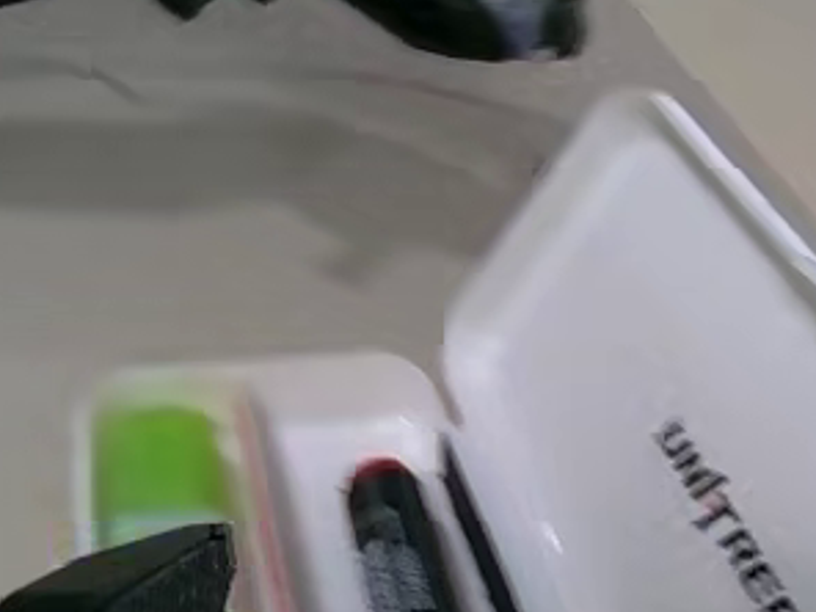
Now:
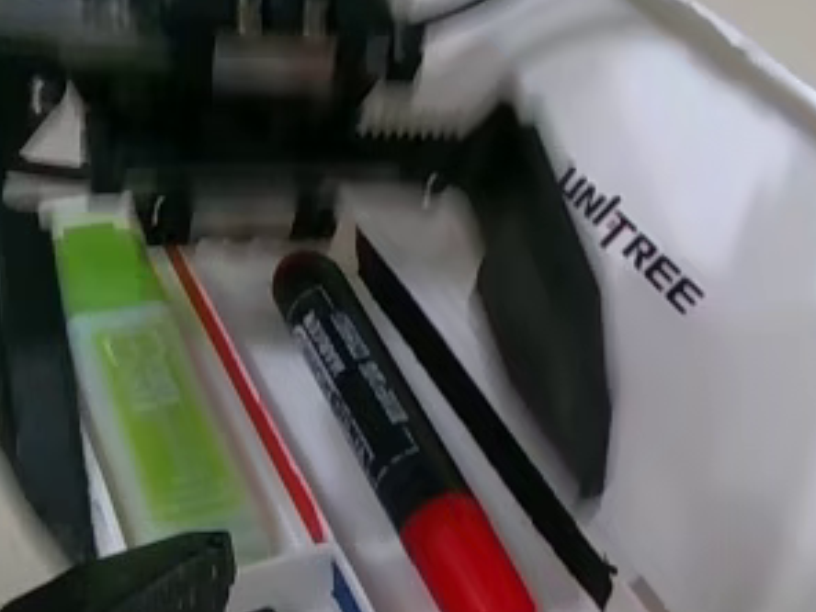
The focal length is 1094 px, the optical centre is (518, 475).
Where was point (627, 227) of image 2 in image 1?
[728, 515]
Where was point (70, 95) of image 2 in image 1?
moved
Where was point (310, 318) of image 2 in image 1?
[376, 546]
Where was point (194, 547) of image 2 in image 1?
on the gripper
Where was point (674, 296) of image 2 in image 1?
out of view
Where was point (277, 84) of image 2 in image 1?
moved
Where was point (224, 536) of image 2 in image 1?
on the gripper
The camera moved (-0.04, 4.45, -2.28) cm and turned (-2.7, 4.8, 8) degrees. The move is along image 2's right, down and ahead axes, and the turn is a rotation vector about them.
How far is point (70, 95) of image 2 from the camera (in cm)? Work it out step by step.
Same point in image 1: it moved, so can't triangulate
Depth by eye ≈ 16.7 cm
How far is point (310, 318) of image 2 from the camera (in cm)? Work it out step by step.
Same point in image 1: (376, 546)
Lens distortion: small
Corrected for the turn = (376, 546) rotated by (2.7, -4.8, -8) degrees = (290, 521)
Shift in y = 521 - 318 = 203 px
Pixels from centre = 521 - 475 = 46 px
Depth = (focal length · move down - pixels from centre · move ahead) / shift = (1094 · 4.45 - 46 · (-2.28)) / 203 = (4868.3 - (-104.88)) / 203 = 4973.18 / 203 = 24.5 cm
